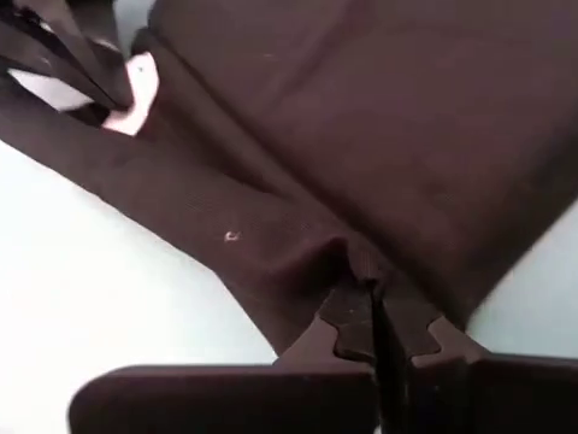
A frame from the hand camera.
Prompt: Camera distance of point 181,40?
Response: I'd estimate 23 cm.

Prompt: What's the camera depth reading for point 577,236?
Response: That's 11 cm.

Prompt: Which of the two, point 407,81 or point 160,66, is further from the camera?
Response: The more distant is point 160,66.

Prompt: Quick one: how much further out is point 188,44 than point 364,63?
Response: I'd say 7 cm.

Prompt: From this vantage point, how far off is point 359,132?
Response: About 15 cm from the camera.

